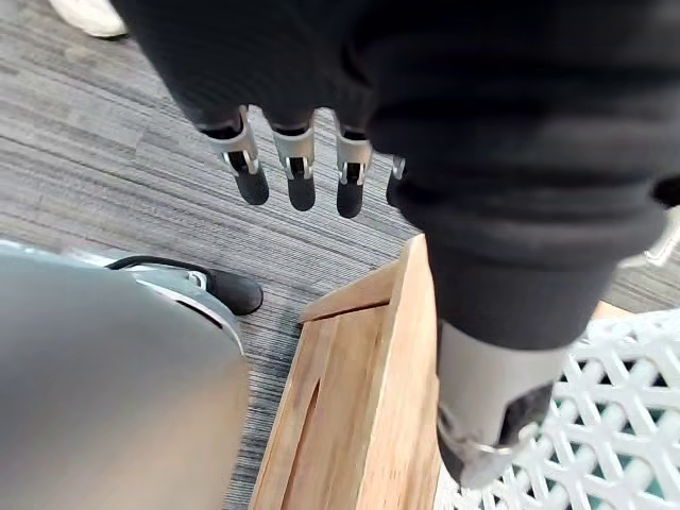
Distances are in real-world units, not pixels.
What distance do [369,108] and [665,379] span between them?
0.529 feet

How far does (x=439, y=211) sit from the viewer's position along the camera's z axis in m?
0.054

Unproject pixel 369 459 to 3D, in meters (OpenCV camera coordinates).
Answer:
(0.011, 0.098, 0.163)

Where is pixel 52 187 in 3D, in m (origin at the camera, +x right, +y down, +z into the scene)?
(-0.487, -0.130, 0.527)

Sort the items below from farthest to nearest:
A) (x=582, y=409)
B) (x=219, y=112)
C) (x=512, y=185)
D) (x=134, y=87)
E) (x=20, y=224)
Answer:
1. (x=134, y=87)
2. (x=20, y=224)
3. (x=582, y=409)
4. (x=219, y=112)
5. (x=512, y=185)

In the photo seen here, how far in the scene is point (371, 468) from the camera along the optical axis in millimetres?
162

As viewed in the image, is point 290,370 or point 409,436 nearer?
point 409,436

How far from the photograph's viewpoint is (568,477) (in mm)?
146

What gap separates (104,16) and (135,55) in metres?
0.085

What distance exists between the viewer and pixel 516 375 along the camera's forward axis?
0.204 ft

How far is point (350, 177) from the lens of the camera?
0.152m

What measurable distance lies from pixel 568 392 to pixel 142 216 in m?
0.627

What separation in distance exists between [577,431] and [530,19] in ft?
0.589

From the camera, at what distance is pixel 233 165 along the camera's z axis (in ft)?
0.476

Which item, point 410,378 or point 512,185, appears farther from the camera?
point 410,378

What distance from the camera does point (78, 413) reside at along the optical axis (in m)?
0.082

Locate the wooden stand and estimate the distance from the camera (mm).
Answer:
(351, 404), 221 mm

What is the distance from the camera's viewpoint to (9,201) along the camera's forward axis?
0.507 metres
